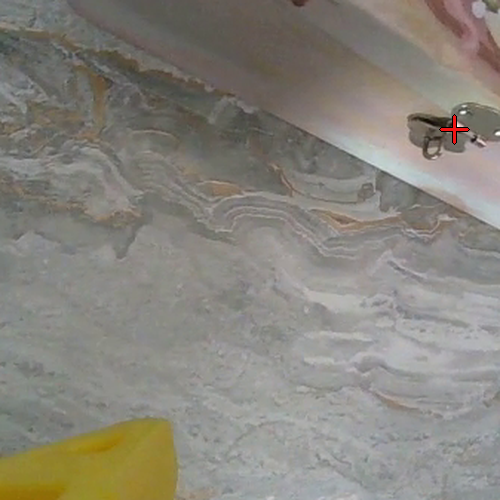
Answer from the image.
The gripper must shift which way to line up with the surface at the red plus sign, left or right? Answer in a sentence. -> To reach the surface at the red plus sign, the hand has to go right.
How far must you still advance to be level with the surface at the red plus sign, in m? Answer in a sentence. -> Along the tool axis, the surface at the red plus sign sits beyond the tool tip by 0.112 meters.
